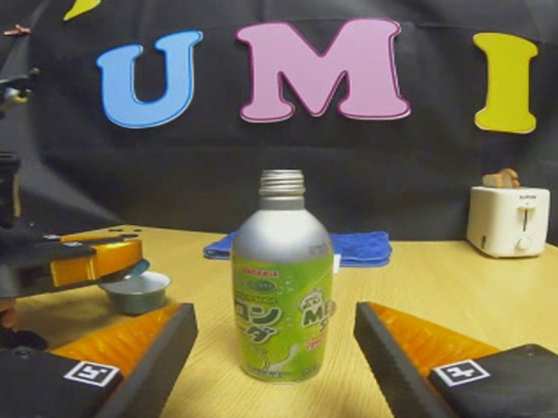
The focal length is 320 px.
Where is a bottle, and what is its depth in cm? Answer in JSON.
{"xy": [280, 250], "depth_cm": 16.3}
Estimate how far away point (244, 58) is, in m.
0.623
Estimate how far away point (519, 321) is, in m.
0.232
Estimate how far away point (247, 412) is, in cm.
16.1
